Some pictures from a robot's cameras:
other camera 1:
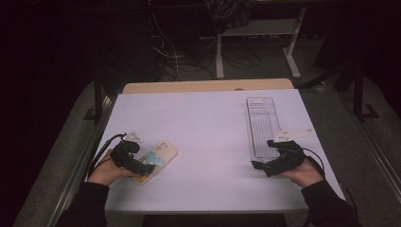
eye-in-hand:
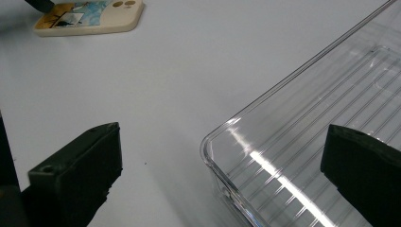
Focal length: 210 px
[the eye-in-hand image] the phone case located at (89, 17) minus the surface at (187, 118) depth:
113 millimeters
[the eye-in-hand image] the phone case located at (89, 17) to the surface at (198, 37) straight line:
183 millimeters
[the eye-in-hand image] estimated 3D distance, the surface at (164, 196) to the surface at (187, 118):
76 millimeters
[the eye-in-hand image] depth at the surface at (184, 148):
191 millimeters
